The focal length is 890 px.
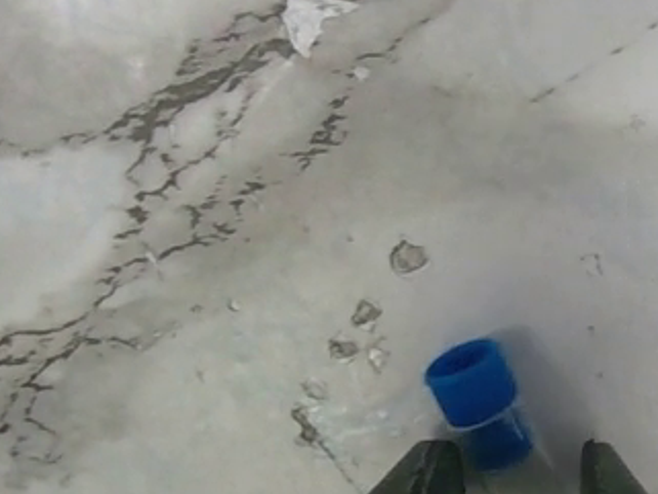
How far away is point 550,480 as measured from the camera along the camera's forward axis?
0.15 meters

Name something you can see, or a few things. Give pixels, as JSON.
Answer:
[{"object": "clear blue-capped tube", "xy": [472, 388]}]

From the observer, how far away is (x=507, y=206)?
0.442ft

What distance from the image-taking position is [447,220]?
138mm

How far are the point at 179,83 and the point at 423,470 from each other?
0.07 m

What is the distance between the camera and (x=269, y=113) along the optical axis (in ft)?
0.46

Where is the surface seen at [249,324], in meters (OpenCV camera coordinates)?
(-0.012, 0.013, 0.150)

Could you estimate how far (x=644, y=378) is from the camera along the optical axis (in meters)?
0.14

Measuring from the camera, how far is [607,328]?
0.447 feet

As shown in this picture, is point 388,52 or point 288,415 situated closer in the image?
point 388,52

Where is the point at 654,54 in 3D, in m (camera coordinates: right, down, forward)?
(0.046, -0.028, 0.124)

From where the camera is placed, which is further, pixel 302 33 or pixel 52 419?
pixel 52 419

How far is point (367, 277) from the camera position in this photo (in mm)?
143

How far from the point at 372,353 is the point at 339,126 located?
0.04 meters

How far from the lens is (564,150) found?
0.428ft

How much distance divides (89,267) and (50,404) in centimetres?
2.7

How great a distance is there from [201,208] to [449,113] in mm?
41
